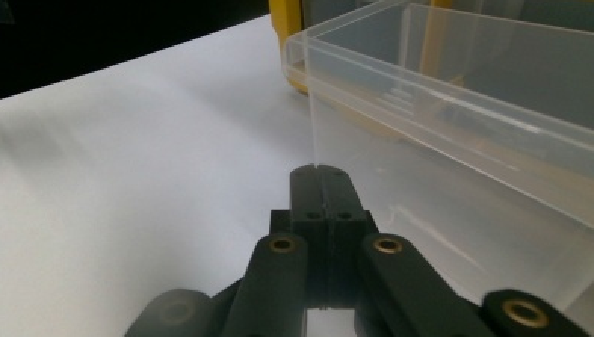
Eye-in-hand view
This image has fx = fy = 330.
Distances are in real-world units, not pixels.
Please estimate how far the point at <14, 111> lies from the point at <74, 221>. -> 22.5 cm
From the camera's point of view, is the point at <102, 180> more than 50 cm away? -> no
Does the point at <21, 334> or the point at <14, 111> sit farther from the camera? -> the point at <14, 111>
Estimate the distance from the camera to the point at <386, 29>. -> 17.4 cm
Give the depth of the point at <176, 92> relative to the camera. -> 33.7 cm
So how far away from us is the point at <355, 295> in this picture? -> 8.0 cm
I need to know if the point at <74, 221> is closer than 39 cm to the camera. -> yes
